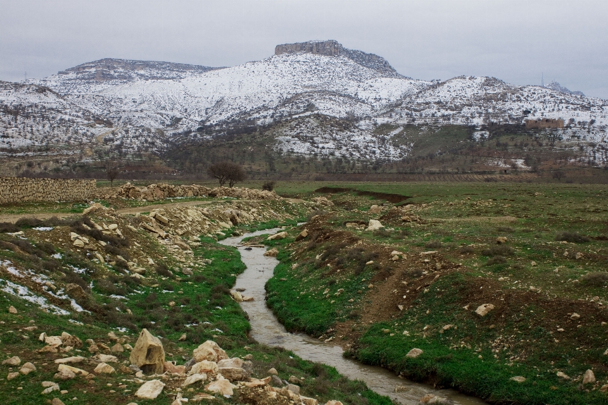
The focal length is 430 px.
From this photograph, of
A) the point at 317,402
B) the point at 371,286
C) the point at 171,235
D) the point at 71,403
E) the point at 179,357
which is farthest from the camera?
the point at 171,235

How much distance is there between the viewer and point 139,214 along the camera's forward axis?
32.8 metres

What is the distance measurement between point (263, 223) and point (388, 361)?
36.2 metres

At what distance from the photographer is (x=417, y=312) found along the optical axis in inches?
631

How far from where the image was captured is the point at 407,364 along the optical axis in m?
13.4

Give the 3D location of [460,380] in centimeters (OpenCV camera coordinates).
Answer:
(445, 506, 1221)

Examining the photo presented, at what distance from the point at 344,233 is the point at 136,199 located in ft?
93.8

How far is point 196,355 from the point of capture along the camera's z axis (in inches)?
401

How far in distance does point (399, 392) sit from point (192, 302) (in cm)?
985

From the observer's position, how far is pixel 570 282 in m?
14.8

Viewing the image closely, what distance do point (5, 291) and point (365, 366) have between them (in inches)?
438

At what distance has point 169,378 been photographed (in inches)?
346

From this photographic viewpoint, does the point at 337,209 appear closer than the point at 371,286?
No

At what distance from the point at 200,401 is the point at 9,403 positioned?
3061mm

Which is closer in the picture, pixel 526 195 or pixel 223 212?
pixel 223 212

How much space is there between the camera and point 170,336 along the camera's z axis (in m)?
13.9

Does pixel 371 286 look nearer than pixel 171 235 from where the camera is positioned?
Yes

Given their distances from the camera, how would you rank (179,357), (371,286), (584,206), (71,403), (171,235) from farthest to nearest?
(584,206) > (171,235) > (371,286) > (179,357) > (71,403)

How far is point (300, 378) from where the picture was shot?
446 inches

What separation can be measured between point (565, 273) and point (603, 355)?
5.57m

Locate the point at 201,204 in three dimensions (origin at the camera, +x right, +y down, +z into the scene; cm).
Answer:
(-1122, 17, 4703)

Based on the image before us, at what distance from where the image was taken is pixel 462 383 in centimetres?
1215

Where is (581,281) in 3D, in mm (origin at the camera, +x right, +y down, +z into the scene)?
(9410, 2672, 14523)
